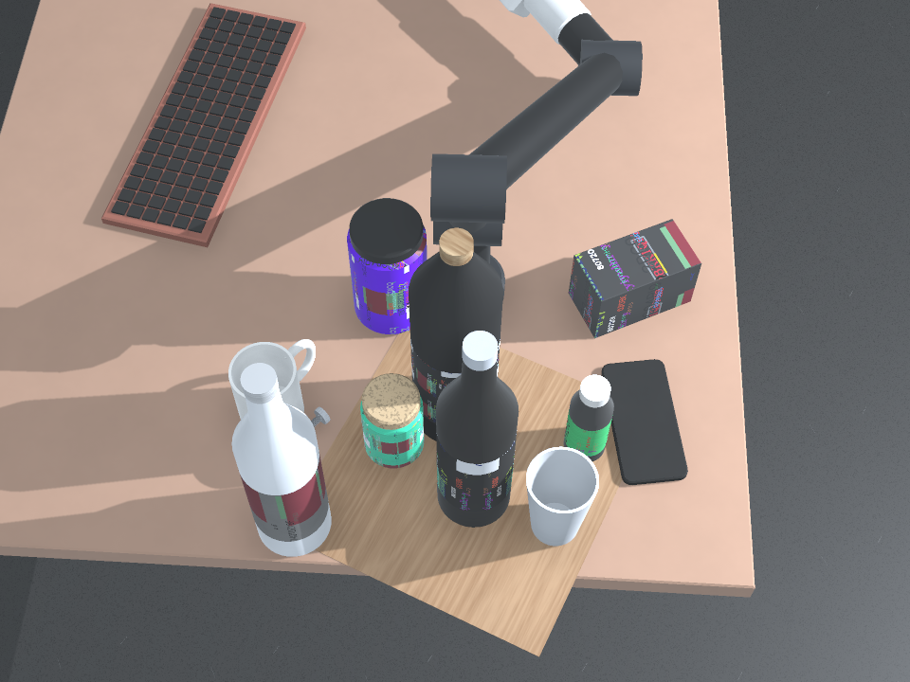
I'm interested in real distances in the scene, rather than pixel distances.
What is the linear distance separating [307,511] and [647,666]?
3.340 ft

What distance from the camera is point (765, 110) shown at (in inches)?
105.99

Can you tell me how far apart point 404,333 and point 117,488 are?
35.0 cm

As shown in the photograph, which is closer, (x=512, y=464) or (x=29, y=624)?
(x=512, y=464)

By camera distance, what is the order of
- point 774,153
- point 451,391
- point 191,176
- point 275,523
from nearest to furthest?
point 451,391
point 275,523
point 191,176
point 774,153

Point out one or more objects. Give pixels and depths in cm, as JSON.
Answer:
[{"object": "jar", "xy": [385, 261], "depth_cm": 134.5}, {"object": "box", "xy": [633, 278], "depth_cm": 141.7}]

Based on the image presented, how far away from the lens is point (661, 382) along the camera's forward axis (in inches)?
56.31

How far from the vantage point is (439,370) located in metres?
1.27

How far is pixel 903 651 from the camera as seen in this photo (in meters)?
2.11

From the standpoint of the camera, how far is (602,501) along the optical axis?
1.37 metres

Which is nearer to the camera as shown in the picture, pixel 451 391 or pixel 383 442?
pixel 451 391

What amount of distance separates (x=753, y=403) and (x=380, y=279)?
3.808ft

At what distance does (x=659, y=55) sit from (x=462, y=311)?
0.65 metres

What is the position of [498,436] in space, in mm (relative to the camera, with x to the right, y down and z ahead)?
(39, 86, 1190)

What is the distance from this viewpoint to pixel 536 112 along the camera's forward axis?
1379 millimetres

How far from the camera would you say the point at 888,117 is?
8.805 feet

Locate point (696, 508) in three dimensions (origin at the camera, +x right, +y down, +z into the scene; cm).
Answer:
(24.9, 17.3, 136.4)

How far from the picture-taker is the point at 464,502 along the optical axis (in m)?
1.30
